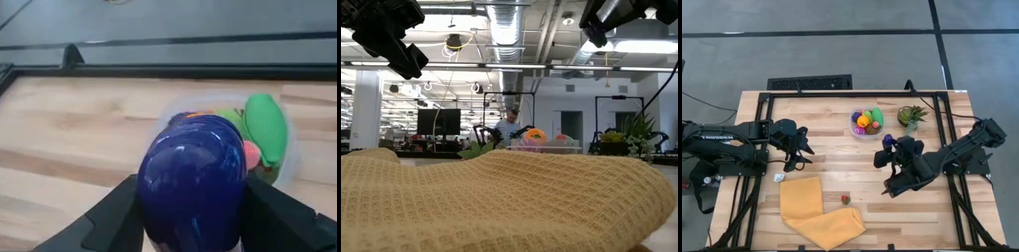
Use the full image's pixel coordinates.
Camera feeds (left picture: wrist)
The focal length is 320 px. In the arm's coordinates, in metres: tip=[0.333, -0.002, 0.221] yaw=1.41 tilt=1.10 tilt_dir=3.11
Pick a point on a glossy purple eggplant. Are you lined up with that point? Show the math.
Glossy purple eggplant: at (194, 200)
Going straight down, the gripper lands at: (190, 184)
Gap right in the picture ≈ 0.003 m
Gap up in the picture ≈ -0.016 m
Picture right, in the arm's axes = (cos(yaw), sin(yaw)) = (cos(1.41), sin(1.41)) = (0.160, 0.987)
Picture up, in the arm's axes = (-sin(yaw), cos(yaw)) = (-0.987, 0.160)
Move = gap right × picture right + gap up × picture up = 0.003 × (0.160, 0.987) + (-0.016) × (-0.987, 0.160) = (0.016, 0.000) m
New position = tip + move = (0.333, -0.002) + (0.016, 0.000) = (0.349, -0.002) m
Length of the move = √(0.016² + 0.000²) = 0.016 m
Lined up (within 0.02 m)? 0.016 < 0.02, so yes
